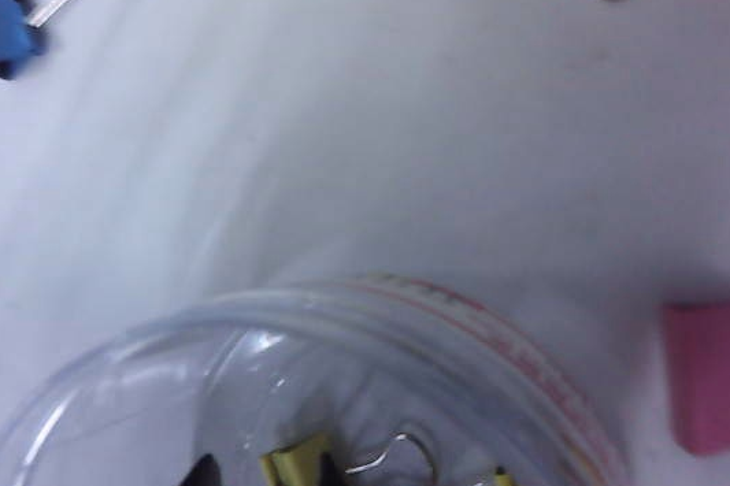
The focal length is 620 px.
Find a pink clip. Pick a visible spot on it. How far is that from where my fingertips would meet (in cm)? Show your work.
Where the fingertips would meet: pixel (273, 462), depth: about 9.6 cm
Pink clip: pixel (711, 341), depth: about 11.0 cm
Ahead = object depth - fingertip depth = 11.0 - 9.6 = 1.4 cm
Right of the fingertips: about 7.6 cm
Down from the fingertips: about -1.6 cm
Straight-line distance = sqrt(ahead^2 + right^2 + down^2) = sqrt(1.4^2 + 7.6^2 + (-1.6)^2) = 7.9 cm
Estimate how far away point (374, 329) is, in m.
0.134
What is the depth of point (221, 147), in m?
0.156
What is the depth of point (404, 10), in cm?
14.1
